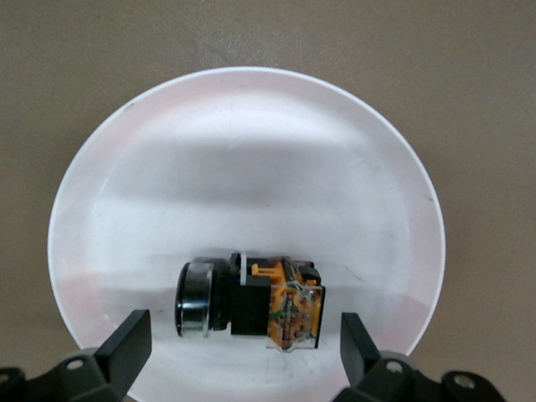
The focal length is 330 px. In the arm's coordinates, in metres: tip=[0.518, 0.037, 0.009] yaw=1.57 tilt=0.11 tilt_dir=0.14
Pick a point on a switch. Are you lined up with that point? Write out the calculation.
Switch: pixel (251, 299)
Where the gripper would land: (248, 320)
Offset right in the image ~ 0.003 m
Offset up in the image ~ 0.019 m
Image right, in the arm's axes = (cos(yaw), sin(yaw)) = (cos(1.57), sin(1.57)) = (0.001, 1.000)
Image up, in the arm's axes = (-sin(yaw), cos(yaw)) = (-1.000, 0.001)
Move = offset right * image right + offset up * image up = 0.003 * (0.001, 1.000) + 0.019 * (-1.000, 0.001) = (-0.019, 0.003) m
Target = tip + move = (0.518, 0.037) + (-0.019, 0.003) = (0.499, 0.040) m
Distance to move = sqrt((-0.019)**2 + 0.003**2) = 0.019 m
Lined up (within 0.02 m)? 0.019 < 0.02, so yes
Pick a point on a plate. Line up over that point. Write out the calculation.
Plate: pixel (251, 167)
Where the gripper would land: (248, 320)
Offset right in the image ~ 0.004 m
Offset up in the image ~ 0.075 m
Image right, in the arm's axes = (cos(yaw), sin(yaw)) = (cos(1.57), sin(1.57)) = (0.001, 1.000)
Image up, in the arm's axes = (-sin(yaw), cos(yaw)) = (-1.000, 0.001)
Move = offset right * image right + offset up * image up = 0.004 * (0.001, 1.000) + 0.075 * (-1.000, 0.001) = (-0.075, 0.004) m
Target = tip + move = (0.518, 0.037) + (-0.075, 0.004) = (0.443, 0.041) m
Distance to move = sqrt((-0.075)**2 + 0.004**2) = 0.075 m
Lined up already (within 0.02 m)? 0.075 >= 0.02, so no
